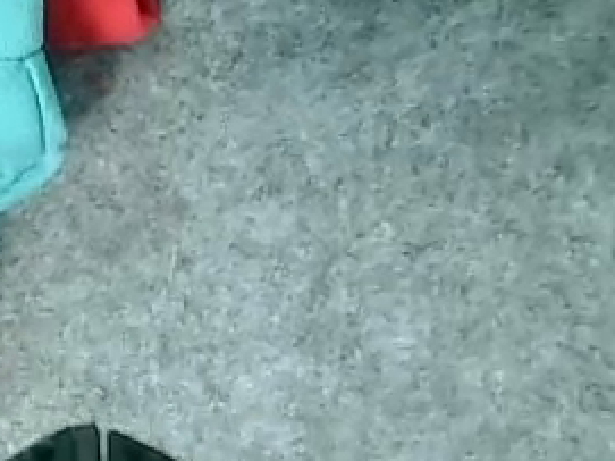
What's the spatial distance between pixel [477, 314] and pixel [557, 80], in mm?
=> 47 millimetres
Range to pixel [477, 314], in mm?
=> 212 millimetres
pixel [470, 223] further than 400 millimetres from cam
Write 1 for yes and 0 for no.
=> 0
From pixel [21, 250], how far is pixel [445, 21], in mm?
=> 95 millimetres
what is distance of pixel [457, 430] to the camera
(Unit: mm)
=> 218 millimetres
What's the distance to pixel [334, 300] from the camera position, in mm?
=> 211 millimetres
